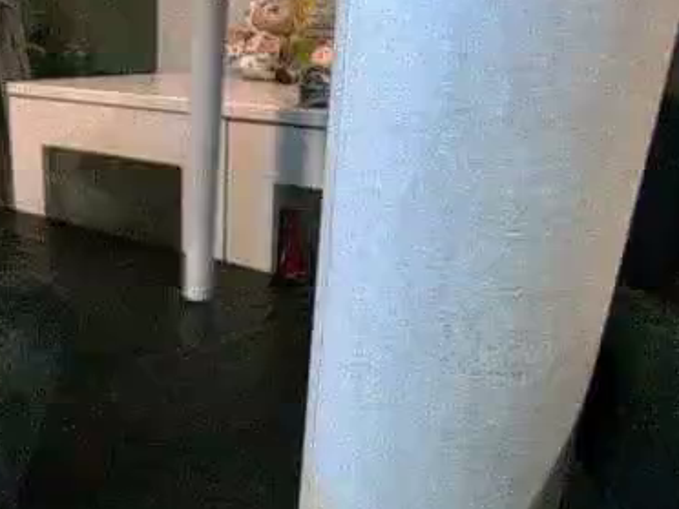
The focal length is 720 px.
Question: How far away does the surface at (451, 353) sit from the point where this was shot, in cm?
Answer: around 8.0 centimetres

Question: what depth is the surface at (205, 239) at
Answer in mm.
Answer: around 577 millimetres

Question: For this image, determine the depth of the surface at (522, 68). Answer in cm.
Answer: around 6.9 centimetres

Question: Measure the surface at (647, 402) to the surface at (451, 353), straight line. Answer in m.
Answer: around 0.023 metres

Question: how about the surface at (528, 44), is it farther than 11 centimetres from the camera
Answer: nope

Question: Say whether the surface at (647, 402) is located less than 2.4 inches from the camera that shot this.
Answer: nope

